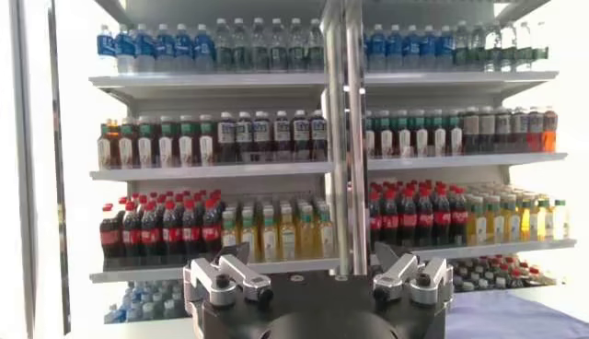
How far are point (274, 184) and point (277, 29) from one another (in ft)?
2.23

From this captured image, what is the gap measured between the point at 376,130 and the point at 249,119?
1.640 ft

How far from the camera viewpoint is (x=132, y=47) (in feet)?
3.69

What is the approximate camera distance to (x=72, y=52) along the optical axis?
164.2cm

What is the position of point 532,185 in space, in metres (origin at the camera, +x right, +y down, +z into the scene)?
(1.143, 0.054, 1.444)

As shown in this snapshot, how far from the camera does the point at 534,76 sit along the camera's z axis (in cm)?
123.5

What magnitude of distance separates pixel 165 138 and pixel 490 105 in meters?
1.61

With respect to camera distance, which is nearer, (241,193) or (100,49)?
(100,49)

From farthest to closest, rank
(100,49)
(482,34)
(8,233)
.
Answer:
(8,233) → (482,34) → (100,49)

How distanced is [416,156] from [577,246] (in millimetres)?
763

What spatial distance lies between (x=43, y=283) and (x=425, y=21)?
246.3 cm

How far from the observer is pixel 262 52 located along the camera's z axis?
46.12 inches

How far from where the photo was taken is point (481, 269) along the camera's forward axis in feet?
4.29

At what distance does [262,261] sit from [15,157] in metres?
1.55

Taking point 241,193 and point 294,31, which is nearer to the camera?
point 294,31

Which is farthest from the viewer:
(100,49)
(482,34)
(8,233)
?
(8,233)

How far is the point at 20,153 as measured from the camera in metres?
1.63

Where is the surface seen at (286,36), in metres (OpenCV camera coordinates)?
(-0.032, -0.555, 1.222)

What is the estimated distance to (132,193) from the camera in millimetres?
1415

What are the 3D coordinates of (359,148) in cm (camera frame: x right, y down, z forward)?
(21.8, -8.6, 102.4)

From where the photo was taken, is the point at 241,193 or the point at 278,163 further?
the point at 241,193

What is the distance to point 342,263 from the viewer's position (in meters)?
1.10

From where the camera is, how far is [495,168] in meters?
1.59
